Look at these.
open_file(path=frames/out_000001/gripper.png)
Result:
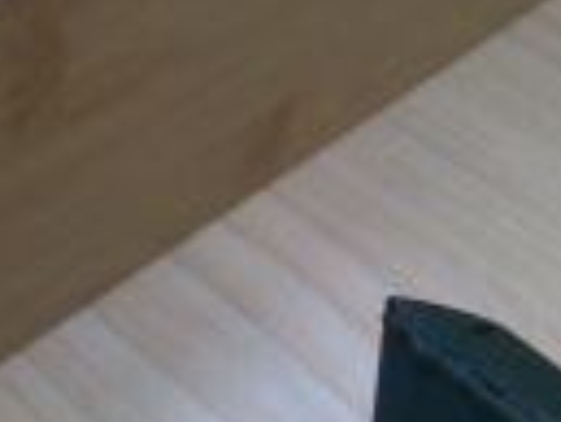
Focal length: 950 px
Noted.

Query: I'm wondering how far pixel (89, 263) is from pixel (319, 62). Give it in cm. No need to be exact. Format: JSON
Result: {"answer_cm": 5}
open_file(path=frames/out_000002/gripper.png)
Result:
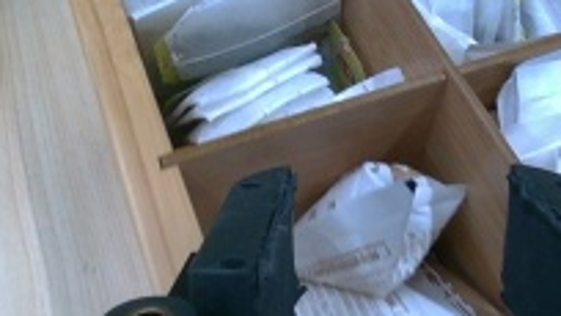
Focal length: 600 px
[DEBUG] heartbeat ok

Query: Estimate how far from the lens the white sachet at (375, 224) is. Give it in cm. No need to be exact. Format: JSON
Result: {"answer_cm": 14}
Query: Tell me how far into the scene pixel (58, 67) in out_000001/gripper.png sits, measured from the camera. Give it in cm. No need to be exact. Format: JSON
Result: {"answer_cm": 12}
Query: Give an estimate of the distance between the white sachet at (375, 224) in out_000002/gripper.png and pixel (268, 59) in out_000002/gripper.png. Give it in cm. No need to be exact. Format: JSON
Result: {"answer_cm": 7}
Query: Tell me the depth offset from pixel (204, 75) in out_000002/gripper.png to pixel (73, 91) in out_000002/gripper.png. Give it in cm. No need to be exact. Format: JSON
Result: {"answer_cm": 5}
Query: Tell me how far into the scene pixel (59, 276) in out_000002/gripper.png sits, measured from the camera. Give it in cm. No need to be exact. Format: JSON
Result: {"answer_cm": 20}
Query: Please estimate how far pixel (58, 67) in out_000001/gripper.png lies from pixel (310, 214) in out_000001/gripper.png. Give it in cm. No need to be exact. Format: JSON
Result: {"answer_cm": 8}
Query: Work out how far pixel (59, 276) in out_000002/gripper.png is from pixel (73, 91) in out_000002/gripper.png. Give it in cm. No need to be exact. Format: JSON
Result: {"answer_cm": 8}
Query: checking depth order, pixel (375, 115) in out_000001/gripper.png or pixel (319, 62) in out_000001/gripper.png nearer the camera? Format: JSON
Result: {"answer": "pixel (319, 62) in out_000001/gripper.png"}
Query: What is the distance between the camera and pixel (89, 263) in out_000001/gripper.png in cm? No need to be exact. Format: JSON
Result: {"answer_cm": 16}
